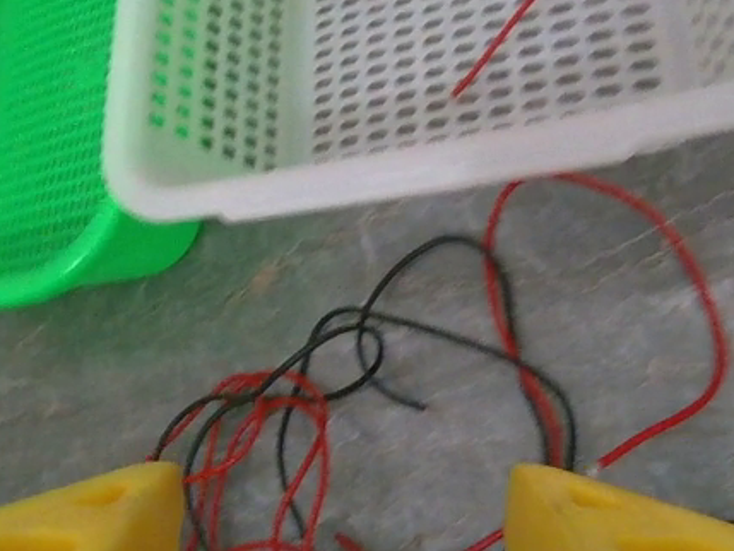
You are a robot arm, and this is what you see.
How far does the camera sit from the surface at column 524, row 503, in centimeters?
8.7 cm.
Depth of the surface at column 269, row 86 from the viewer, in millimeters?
350 mm.
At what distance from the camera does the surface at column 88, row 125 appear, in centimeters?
43.0 cm.
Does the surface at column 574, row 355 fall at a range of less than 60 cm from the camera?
Yep.
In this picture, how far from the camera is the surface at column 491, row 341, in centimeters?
30.0 cm.
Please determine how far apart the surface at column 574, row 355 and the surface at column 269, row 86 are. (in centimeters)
20.3 cm.
